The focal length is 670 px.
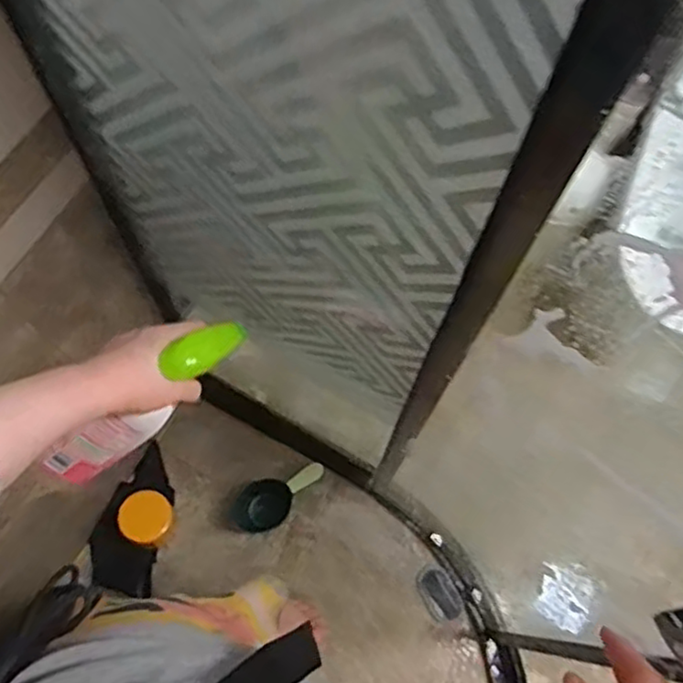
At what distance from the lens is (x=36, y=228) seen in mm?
764

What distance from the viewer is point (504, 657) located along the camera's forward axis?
135.9 cm

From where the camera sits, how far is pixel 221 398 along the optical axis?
1552mm

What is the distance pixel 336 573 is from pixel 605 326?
110.1cm

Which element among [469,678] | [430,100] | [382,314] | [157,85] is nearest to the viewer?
[430,100]

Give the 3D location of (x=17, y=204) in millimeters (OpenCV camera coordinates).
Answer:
(-345, -146, 719)

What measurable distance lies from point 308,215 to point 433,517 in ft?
3.13

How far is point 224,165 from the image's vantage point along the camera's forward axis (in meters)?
0.63

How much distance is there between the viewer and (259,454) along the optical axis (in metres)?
1.52

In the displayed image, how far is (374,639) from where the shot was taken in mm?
1334

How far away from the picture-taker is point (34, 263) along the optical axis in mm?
791

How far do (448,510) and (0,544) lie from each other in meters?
0.83

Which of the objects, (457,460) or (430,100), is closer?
(430,100)

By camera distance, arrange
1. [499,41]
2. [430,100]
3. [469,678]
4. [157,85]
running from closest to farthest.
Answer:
[499,41] → [430,100] → [157,85] → [469,678]

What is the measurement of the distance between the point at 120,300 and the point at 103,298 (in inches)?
1.70

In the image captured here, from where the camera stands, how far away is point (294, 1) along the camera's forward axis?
0.41 metres

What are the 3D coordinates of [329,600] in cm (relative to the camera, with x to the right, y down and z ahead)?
(-2.5, 53.2, 138.7)

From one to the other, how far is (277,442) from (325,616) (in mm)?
382

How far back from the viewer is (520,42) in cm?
34.2

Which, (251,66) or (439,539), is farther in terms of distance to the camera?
(439,539)

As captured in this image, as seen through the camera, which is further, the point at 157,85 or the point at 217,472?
the point at 217,472

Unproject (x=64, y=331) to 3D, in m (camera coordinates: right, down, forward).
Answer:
(-0.377, -0.013, 0.917)
